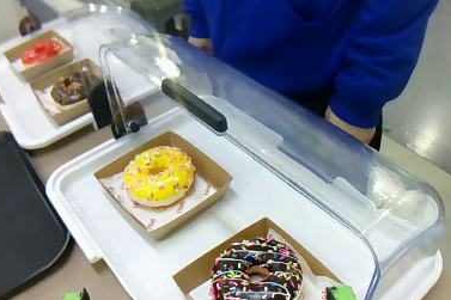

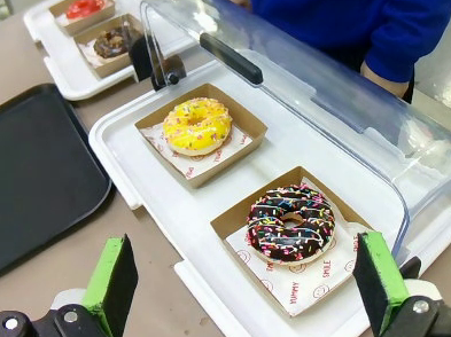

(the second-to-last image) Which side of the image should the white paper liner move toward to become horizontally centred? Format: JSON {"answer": "right"}
